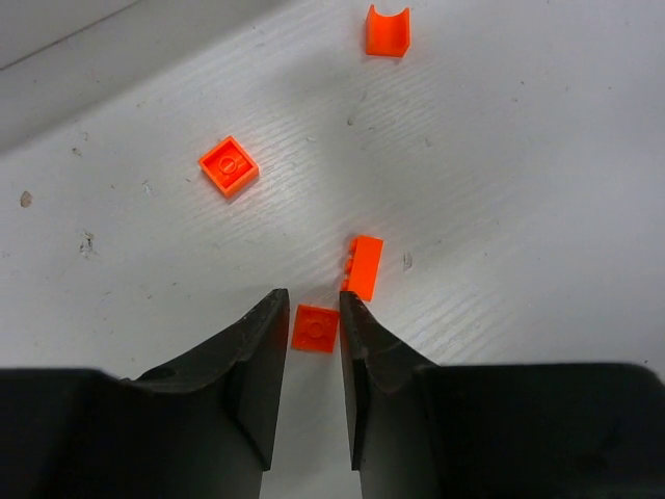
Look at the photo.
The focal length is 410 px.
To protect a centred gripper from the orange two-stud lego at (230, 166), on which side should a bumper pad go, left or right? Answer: left
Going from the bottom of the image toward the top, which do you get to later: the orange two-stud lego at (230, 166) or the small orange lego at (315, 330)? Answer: the orange two-stud lego
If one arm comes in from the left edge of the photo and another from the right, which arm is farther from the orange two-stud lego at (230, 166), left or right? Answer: right
